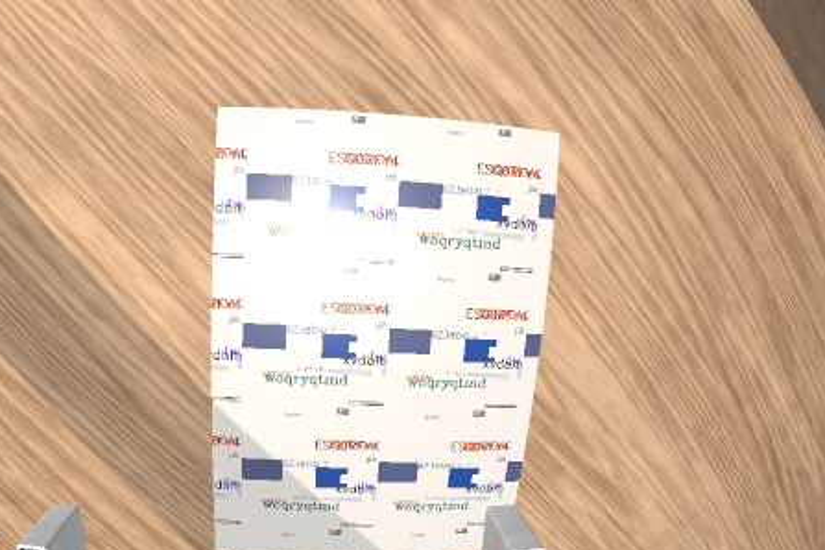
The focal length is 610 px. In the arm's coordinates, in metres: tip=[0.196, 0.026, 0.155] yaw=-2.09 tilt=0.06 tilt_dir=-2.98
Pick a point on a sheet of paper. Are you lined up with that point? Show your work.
Sheet of paper: pixel (373, 329)
Where the gripper would land: (290, 313)
Offset right in the image ≈ 0.051 m
Offset up in the image ≈ -0.011 m
Image right, in the arm's axes = (cos(yaw), sin(yaw)) = (cos(-2.09), sin(-2.09)) = (-0.496, -0.868)
Image up, in the arm's axes = (-sin(yaw), cos(yaw)) = (0.868, -0.496)
Move = offset right × image right + offset up × image up = 0.051 × (-0.496, -0.868) + (-0.011) × (0.868, -0.496) = (-0.035, -0.039) m
New position = tip + move = (0.196, 0.026) + (-0.035, -0.039) = (0.161, -0.013) m
Distance to move = √((-0.035)² + (-0.039)²) = 0.052 m
Lined up (within 0.02 m)? 0.052 ≥ 0.02, so no
